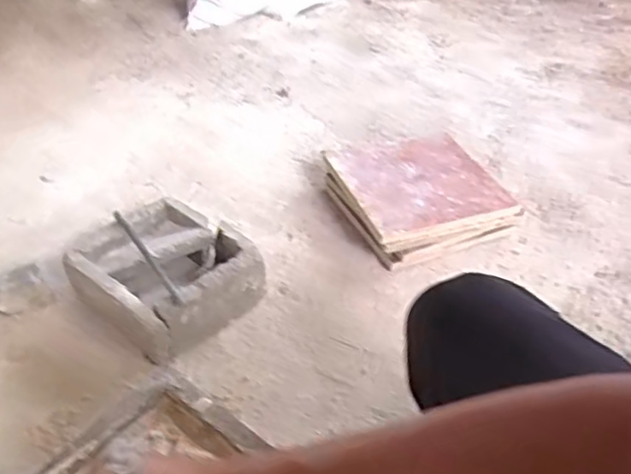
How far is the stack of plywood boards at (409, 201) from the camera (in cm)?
108.8
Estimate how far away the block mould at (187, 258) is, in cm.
91.7
